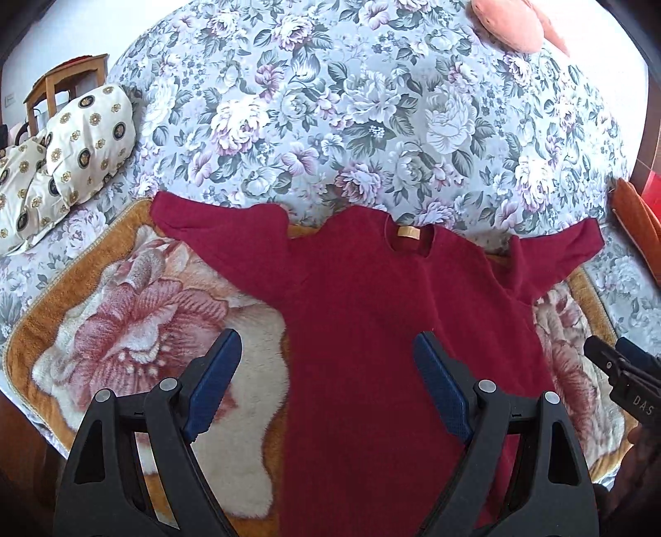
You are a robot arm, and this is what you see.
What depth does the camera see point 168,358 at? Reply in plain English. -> 23.8 centimeters.
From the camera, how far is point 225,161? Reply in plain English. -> Roughly 42.2 centimeters.
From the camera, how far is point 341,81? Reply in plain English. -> Depth: 36.7 centimeters.
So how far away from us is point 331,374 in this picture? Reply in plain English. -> Its depth is about 24.3 centimeters.
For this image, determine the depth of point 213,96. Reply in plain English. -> I'd say 38.2 centimeters.
